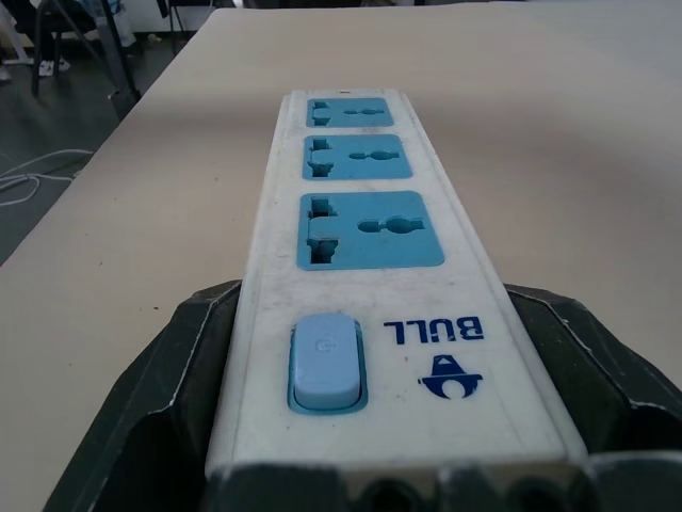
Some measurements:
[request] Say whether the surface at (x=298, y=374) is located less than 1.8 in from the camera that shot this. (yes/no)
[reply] No
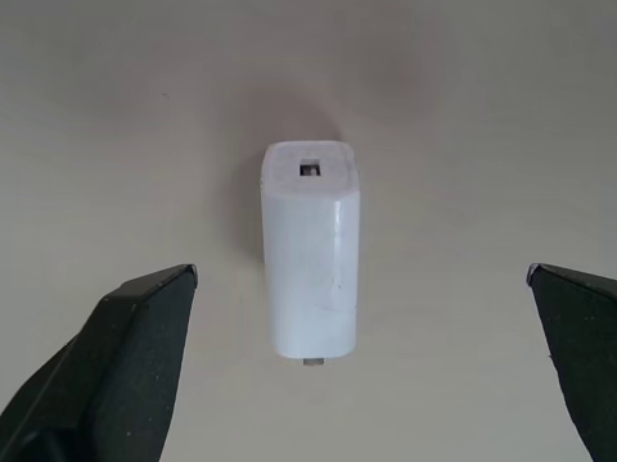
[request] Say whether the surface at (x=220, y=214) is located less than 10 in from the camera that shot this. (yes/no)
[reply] Yes
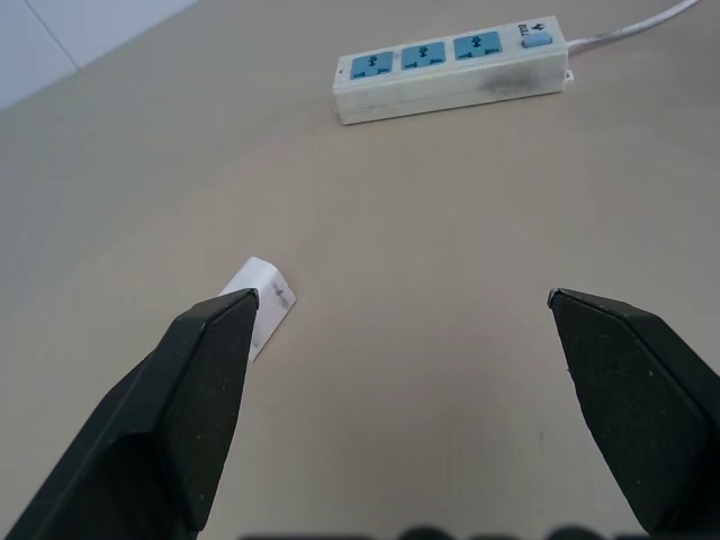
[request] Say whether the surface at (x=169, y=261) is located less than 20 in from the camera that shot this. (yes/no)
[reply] Yes
